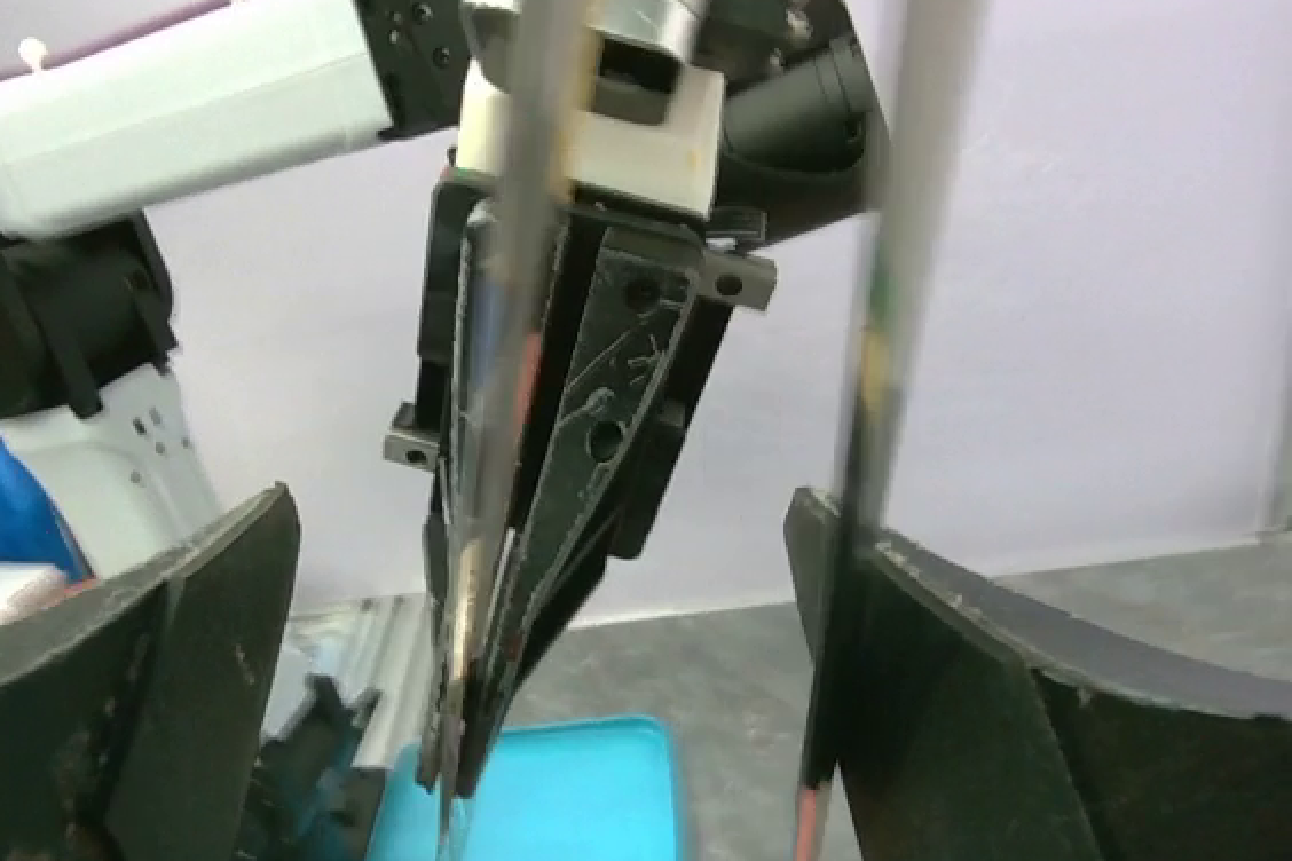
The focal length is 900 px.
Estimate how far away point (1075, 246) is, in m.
0.674
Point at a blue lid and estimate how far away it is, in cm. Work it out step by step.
Location: (576, 820)
Opposite edges: (374, 826), (681, 826)
Span in the image = 681 - 374 = 307 px
True span ≈ 19.6 cm
Distance = focal length × true span / span in the image = 900 × 19.6 / 307 = 57.5 cm
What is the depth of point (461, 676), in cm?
18.9
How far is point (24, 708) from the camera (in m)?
0.072
